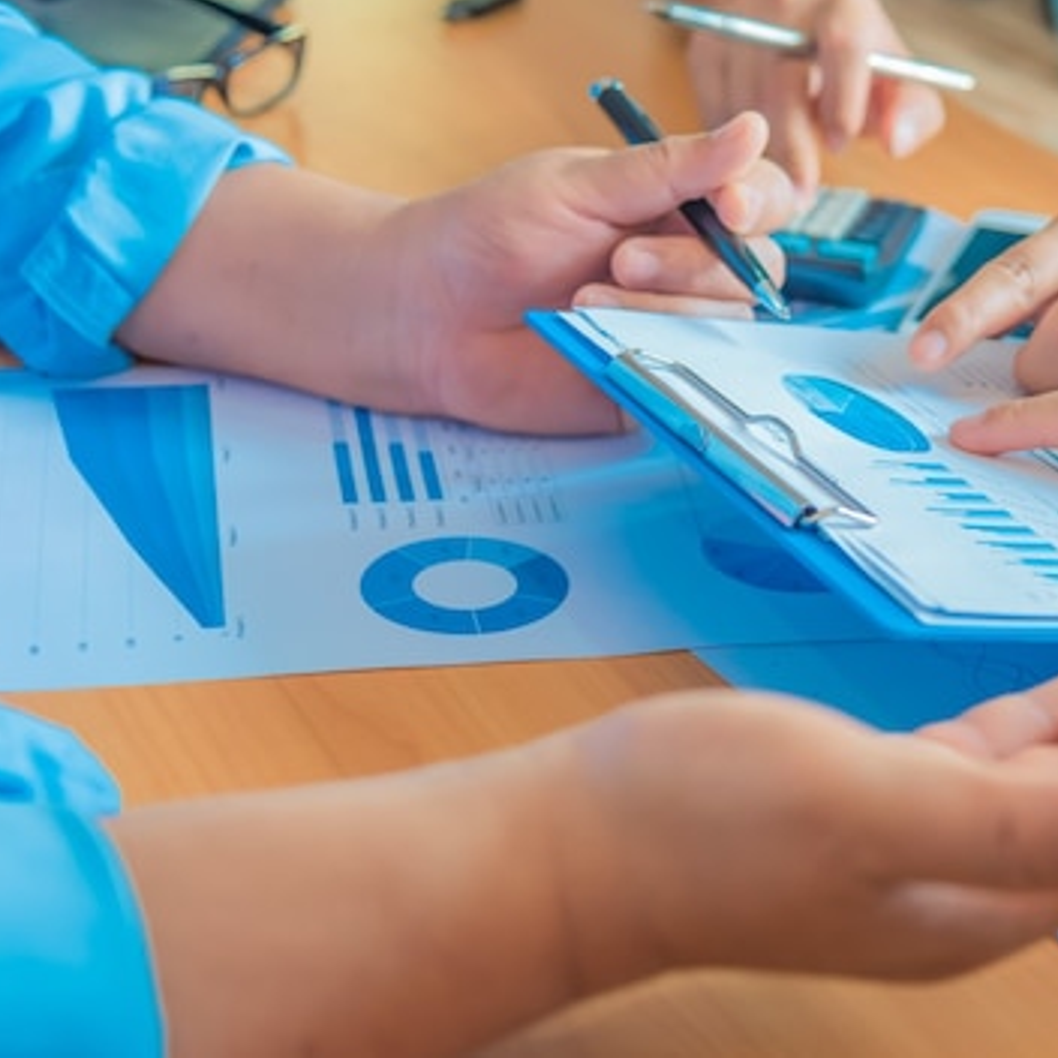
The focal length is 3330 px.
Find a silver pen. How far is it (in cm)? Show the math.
Pixel: (804, 46)
Edges: (647, 7), (972, 85)
Span in the image = sqrt((972 - 647)**2 + (85 - 7)**2) = 334 px
Physical span ~ 12.1 cm
Depth = focal length * physical span / span in the image = 3330 * 12.1 / 334 = 120.6 cm
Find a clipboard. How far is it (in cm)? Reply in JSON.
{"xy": [999, 509], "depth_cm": 93.6}
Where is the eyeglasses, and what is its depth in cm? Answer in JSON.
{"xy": [235, 67], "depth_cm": 123.8}
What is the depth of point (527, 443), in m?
1.033
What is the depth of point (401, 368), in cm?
103.6
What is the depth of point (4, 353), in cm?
105.6
